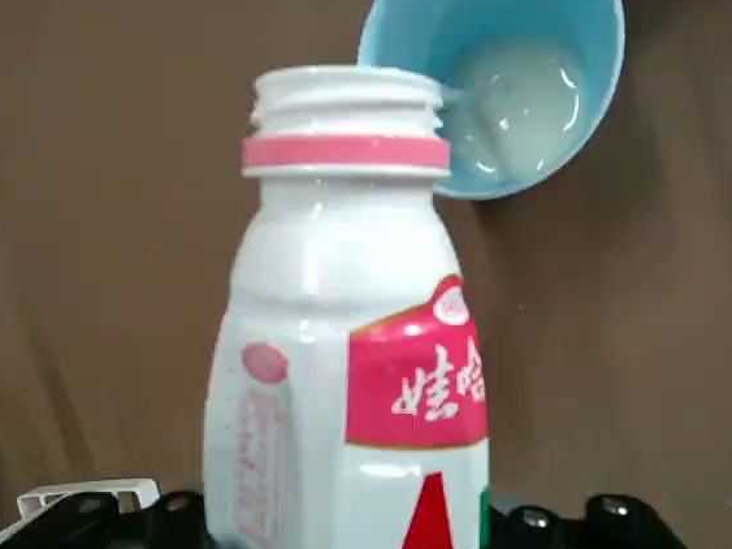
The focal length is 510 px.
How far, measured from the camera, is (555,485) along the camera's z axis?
0.231m

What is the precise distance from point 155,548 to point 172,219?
23.7cm

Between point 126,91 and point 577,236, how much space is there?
263 millimetres

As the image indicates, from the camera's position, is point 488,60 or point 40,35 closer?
point 488,60

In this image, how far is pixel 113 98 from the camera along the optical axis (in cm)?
30.5

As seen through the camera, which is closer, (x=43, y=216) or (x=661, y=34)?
(x=661, y=34)

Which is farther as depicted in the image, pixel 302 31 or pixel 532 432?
pixel 302 31

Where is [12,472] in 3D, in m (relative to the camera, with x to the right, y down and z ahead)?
(-0.277, 0.155, 0.390)

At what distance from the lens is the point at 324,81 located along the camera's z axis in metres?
0.088

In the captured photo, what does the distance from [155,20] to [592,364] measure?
29.2cm

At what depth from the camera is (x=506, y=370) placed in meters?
0.234

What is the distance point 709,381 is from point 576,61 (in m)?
0.139

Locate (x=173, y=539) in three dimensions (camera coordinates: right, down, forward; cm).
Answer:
(-3.6, 4.9, 9.2)

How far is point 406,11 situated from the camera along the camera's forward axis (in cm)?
16.5

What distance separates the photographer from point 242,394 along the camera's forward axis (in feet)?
0.297

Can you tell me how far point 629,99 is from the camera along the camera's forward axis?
0.663 feet

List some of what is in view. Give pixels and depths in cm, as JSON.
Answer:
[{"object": "tipped bottle", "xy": [351, 401], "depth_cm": 8.3}]

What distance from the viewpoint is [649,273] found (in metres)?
0.207
